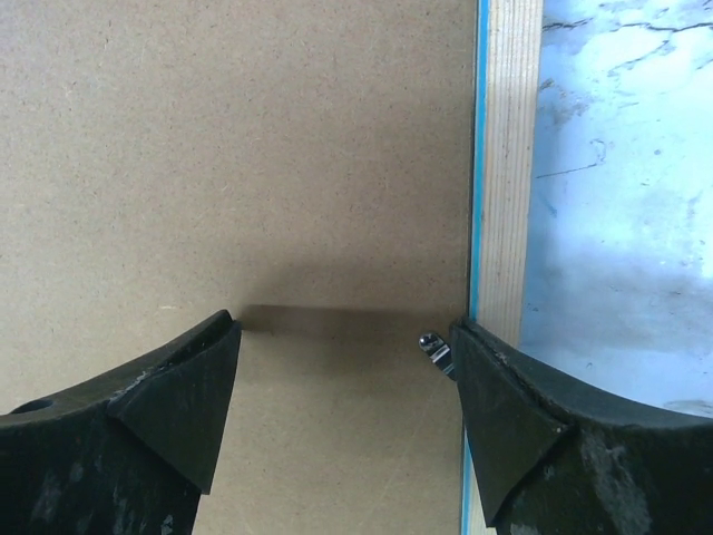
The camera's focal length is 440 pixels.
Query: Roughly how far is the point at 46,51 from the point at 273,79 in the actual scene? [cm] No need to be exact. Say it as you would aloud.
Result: Seven centimetres
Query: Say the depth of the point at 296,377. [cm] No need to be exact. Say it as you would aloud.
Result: Sixteen centimetres
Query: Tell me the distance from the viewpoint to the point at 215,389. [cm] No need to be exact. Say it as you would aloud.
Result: Twelve centimetres
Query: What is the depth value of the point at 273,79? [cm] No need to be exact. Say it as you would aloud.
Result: Thirteen centimetres
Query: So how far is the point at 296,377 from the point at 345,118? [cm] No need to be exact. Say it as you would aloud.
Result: Nine centimetres
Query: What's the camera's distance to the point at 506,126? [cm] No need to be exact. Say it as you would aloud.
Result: Thirteen centimetres
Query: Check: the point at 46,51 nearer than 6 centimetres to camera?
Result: No
